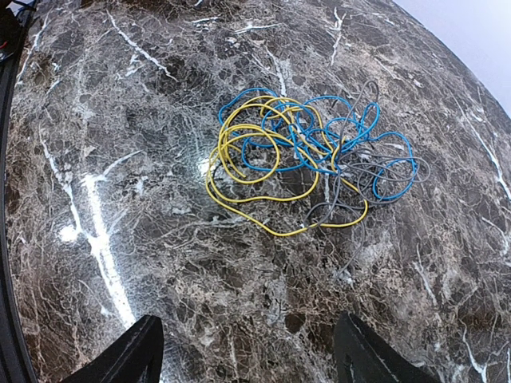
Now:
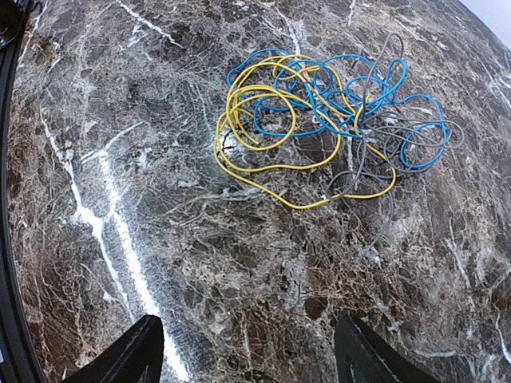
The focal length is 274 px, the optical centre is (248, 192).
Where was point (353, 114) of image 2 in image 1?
[331, 151]
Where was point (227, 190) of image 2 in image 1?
[216, 218]
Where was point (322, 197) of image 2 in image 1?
[301, 226]
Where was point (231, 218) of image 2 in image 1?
[220, 243]
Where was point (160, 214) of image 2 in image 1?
[156, 237]
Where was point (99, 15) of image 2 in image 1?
[98, 40]
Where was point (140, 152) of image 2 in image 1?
[137, 179]
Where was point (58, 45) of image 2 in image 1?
[57, 67]
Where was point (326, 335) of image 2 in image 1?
[305, 347]
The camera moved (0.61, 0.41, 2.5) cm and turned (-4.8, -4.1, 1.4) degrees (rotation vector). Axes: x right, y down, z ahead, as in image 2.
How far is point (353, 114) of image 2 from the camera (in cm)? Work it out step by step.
Match in image 1: (331, 151)
Lens distortion: too large to triangulate
Depth by eye ≈ 20.8 cm
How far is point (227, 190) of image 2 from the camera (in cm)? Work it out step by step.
Match in image 1: (216, 218)
Lens distortion: small
With the camera's turn undone = (216, 218) rotated by (4.8, 4.1, -1.4) degrees = (236, 195)
Shift in x = 236 − 227 = 9 px, too small to triangulate
Depth by eye ≈ 20.2 cm
